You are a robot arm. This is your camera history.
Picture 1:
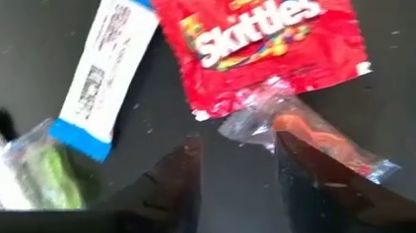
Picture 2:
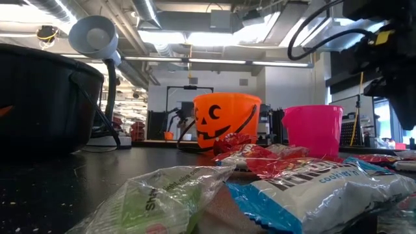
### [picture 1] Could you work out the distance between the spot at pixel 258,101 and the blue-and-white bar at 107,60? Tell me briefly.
Best guess: 7.4 centimetres.

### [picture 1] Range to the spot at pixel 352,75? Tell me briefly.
Around 13.8 centimetres.

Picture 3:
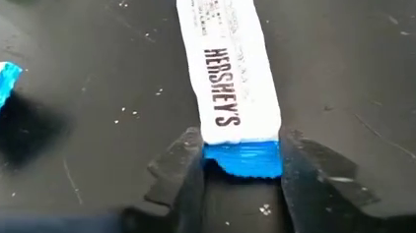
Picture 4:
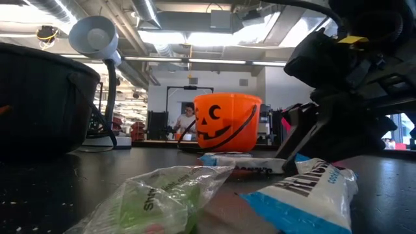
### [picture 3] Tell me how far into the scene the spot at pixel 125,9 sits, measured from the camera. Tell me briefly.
Estimated at 13.9 centimetres.

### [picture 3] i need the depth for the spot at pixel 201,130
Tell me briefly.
11.0 centimetres or so.

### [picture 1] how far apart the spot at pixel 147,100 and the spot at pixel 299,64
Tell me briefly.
Best guess: 7.7 centimetres.

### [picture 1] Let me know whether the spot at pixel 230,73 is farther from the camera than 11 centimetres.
yes

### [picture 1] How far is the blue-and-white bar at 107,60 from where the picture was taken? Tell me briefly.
Around 15.2 centimetres.

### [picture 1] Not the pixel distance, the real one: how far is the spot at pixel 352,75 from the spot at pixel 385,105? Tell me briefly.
About 2.6 centimetres apart.

